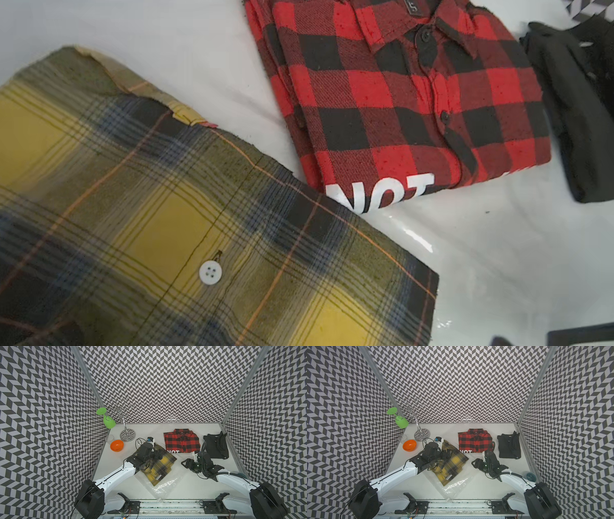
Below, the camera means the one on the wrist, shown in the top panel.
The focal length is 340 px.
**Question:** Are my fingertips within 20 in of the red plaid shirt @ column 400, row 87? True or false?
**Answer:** True.

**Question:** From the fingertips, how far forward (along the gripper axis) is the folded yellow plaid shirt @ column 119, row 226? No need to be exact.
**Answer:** ~8 cm.

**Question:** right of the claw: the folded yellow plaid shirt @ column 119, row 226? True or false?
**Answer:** False.

